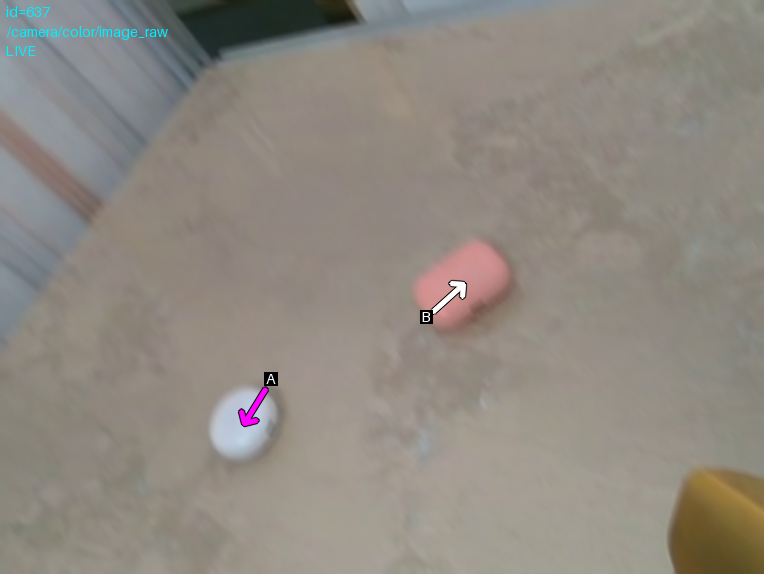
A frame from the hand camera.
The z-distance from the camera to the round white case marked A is forty-six centimetres.
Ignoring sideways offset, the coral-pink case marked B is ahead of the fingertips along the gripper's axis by thirty-one centimetres.
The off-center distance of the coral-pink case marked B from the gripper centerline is nine centimetres to the right.
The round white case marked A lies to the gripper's left.
